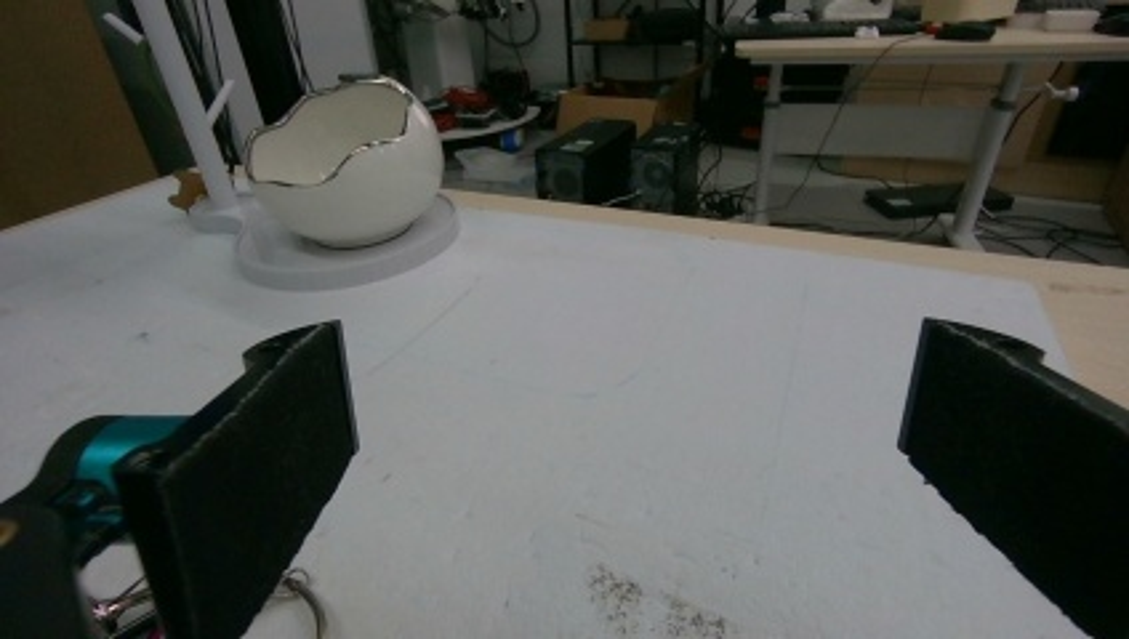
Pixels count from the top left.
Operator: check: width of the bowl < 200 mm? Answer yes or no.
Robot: yes
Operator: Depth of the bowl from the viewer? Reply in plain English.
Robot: The bowl sits about 374 mm away.
